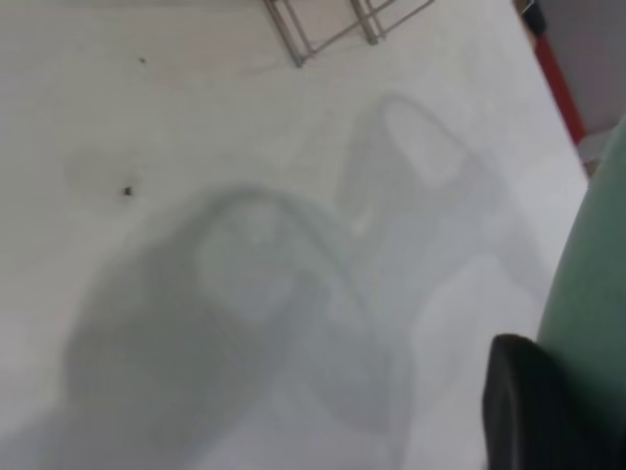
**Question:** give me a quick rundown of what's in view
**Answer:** A pale, whitish surface fills most of the view, with soft grey curved shadows and a couple of small dark specks on it. Part of a metal wire rack shows at the top, and a smooth green object runs along the right edge next to a black part at the bottom right. There's also a bit of red and grey in the top right corner.

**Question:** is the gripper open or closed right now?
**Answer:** Can't tell, not enough of the gripper is in view to see whether it's open or closed.

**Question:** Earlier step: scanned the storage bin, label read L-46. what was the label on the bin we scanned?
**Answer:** The bin label was L-46.

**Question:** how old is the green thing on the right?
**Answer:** Can't tell from a photo.

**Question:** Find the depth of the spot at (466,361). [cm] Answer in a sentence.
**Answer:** That's 42.2 cm.

